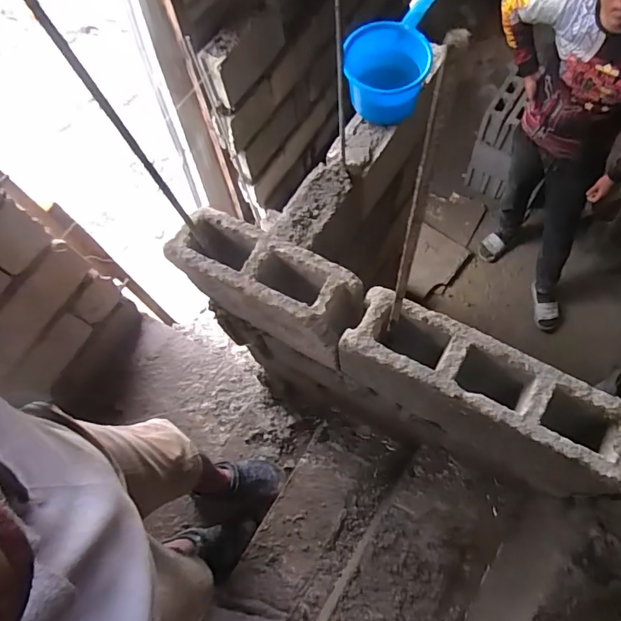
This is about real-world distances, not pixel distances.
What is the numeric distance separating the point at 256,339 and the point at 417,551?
1.695 ft

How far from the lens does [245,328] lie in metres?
0.880

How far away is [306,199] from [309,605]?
902 mm

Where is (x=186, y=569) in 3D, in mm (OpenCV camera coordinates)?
(-208, 440, 790)

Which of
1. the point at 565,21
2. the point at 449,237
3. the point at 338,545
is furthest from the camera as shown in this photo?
the point at 449,237

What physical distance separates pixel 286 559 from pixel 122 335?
1.299 m

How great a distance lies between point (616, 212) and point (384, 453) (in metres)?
2.110

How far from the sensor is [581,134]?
1676 mm

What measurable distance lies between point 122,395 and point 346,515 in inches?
47.11

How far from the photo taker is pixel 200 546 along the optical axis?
1.227 meters

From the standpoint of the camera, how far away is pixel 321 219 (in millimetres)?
937

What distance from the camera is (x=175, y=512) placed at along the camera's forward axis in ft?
4.426

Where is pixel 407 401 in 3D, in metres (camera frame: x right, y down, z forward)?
(0.153, 0.142, 0.714)

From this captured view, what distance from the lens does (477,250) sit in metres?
2.635

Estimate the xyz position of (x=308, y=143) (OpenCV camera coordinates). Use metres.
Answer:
(-0.002, -0.872, 2.490)

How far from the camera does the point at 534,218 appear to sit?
2.603 metres

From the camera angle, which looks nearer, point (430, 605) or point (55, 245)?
point (430, 605)

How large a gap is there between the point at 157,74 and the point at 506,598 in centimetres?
207.6

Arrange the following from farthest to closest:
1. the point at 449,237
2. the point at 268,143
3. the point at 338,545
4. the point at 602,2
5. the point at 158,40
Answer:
1. the point at 449,237
2. the point at 268,143
3. the point at 158,40
4. the point at 602,2
5. the point at 338,545

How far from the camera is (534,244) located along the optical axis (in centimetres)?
252.3

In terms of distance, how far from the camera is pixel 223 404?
1661 mm

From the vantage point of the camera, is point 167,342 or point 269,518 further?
point 167,342

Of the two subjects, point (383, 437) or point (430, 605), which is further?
point (383, 437)
